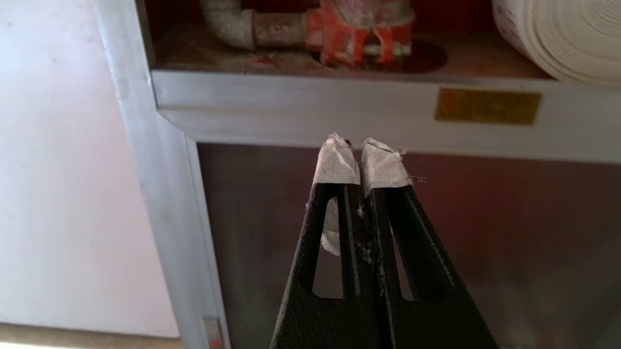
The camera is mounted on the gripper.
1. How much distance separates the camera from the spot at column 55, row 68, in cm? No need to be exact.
71 centimeters
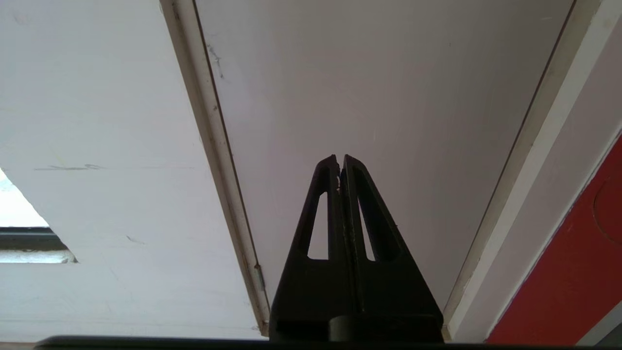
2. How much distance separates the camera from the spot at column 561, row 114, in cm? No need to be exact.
49 centimeters
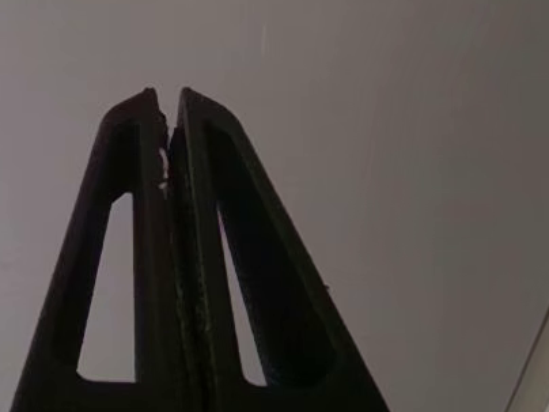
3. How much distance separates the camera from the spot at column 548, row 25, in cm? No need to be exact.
59 centimeters
